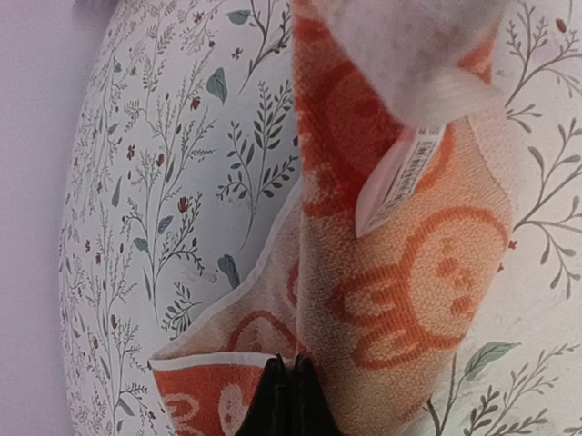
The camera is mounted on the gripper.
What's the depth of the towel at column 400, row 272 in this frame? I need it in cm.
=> 9.4 cm
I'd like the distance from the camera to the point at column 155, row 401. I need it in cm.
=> 22.2 cm
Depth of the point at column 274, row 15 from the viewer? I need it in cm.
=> 18.2 cm
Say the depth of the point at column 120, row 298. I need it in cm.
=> 26.1 cm
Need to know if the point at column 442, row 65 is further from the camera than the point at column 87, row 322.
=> no
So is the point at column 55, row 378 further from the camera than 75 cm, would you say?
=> no
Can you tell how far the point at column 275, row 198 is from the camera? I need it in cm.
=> 16.7 cm
